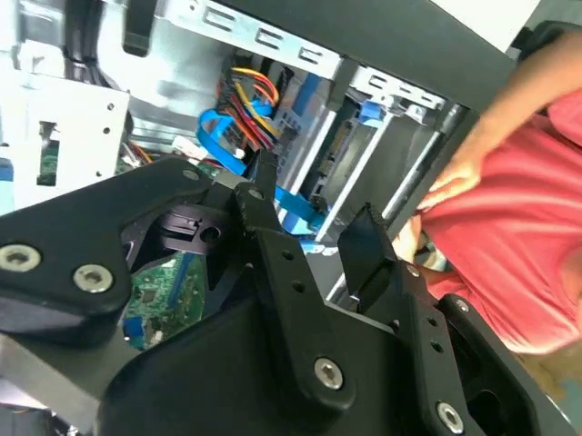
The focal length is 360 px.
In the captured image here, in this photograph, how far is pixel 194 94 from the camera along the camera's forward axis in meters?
0.320

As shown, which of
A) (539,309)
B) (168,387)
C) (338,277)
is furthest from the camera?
(539,309)

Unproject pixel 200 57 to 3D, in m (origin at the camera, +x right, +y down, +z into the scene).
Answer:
(-0.075, -0.134, 0.302)

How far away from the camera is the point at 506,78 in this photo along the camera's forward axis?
9.17 inches

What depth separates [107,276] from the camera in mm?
64

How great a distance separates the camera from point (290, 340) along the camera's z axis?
65 mm

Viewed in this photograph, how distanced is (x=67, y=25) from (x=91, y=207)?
0.329ft

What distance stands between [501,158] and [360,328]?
74.7 cm

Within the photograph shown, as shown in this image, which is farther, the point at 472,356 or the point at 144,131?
the point at 144,131

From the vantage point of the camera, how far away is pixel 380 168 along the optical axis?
0.293m

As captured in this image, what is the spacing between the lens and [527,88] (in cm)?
55.7

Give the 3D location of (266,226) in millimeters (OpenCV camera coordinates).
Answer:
(-6, 3, 99)

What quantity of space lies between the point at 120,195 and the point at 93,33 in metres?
0.095

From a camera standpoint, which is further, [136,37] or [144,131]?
[144,131]

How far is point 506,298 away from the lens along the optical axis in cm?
69.9

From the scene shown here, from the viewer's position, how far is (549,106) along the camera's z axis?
62.5 centimetres

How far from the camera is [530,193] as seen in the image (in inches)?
25.92

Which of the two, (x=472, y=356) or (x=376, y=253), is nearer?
(x=472, y=356)

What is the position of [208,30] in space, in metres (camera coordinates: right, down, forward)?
(-0.030, -0.069, 0.132)

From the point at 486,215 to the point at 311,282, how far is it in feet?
2.454

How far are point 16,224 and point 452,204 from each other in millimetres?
822

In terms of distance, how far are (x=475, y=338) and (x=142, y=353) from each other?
0.087 m

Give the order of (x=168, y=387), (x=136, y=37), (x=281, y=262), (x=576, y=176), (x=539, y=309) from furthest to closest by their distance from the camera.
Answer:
1. (x=539, y=309)
2. (x=576, y=176)
3. (x=136, y=37)
4. (x=281, y=262)
5. (x=168, y=387)
